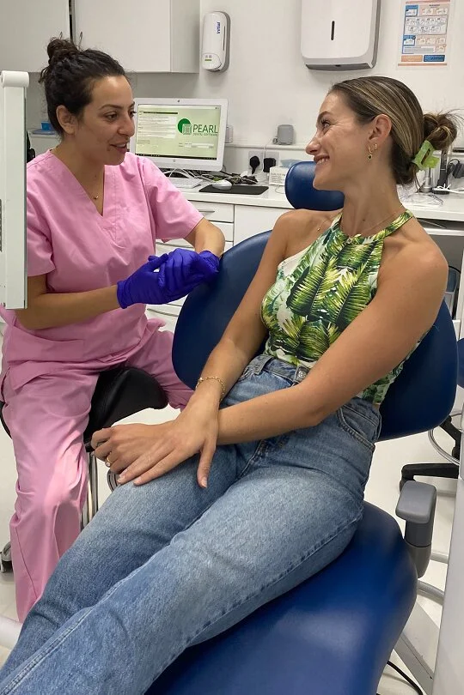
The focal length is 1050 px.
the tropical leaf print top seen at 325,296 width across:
36.4 cm.
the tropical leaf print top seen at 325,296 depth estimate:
245.0 cm.
